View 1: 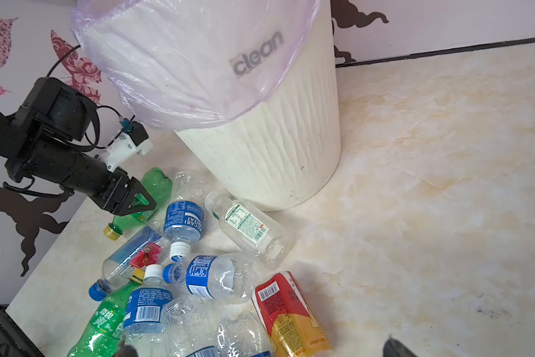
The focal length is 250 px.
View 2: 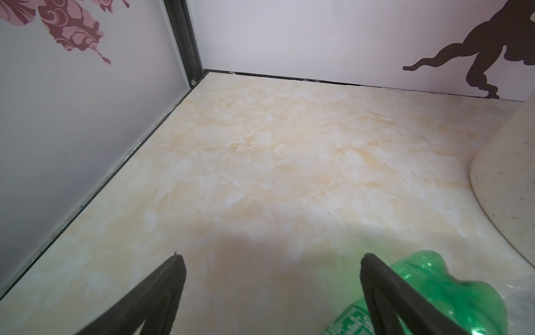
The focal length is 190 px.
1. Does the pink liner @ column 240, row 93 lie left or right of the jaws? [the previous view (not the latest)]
left
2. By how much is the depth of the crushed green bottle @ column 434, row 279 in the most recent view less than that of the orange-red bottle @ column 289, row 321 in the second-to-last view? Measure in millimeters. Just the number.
148
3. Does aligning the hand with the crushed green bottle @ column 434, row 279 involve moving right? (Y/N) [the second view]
Y
